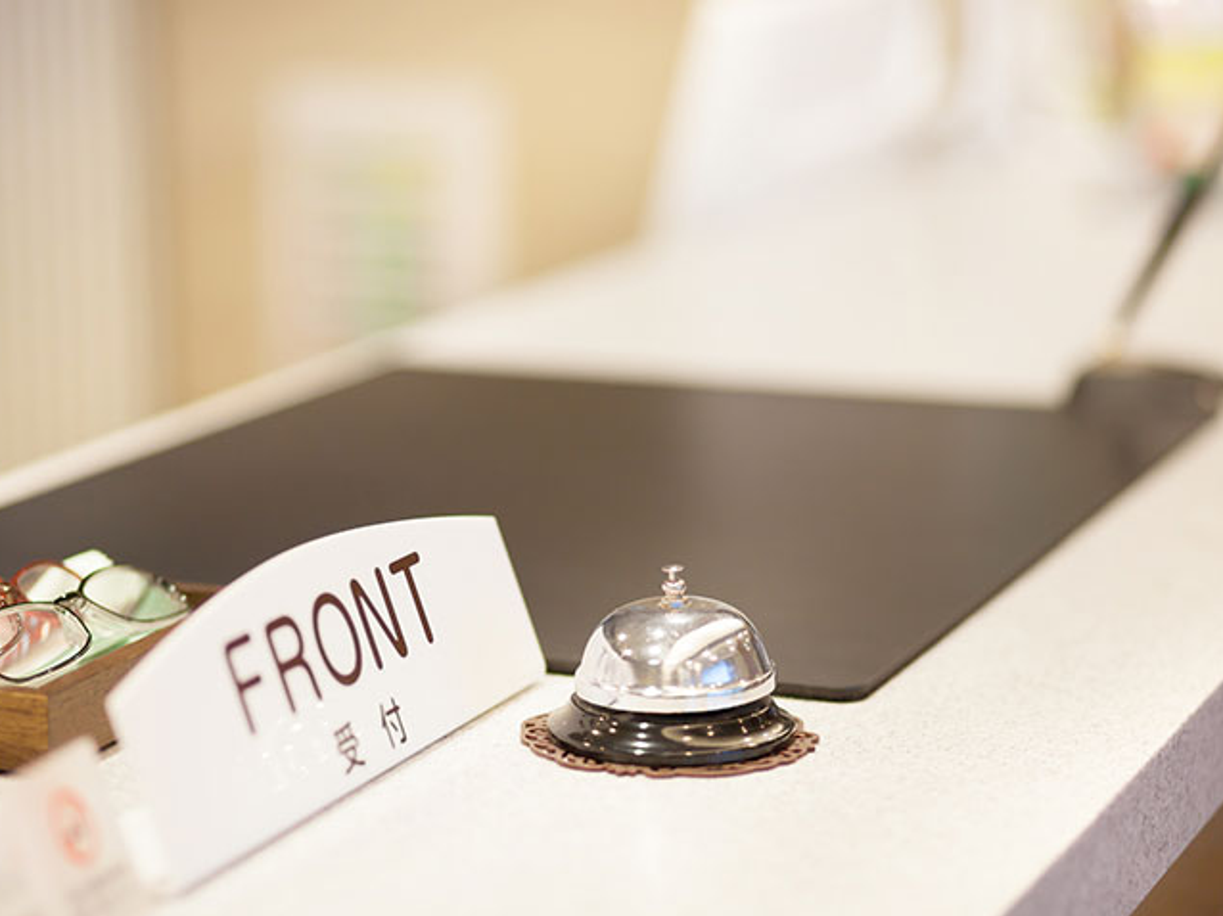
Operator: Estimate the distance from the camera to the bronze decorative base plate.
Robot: The depth is 1.23 meters.
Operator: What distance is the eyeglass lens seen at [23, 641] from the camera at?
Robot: It's about 1.24 meters away.
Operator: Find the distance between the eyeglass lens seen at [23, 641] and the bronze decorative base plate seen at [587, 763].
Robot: My estimate is 0.21 meters.
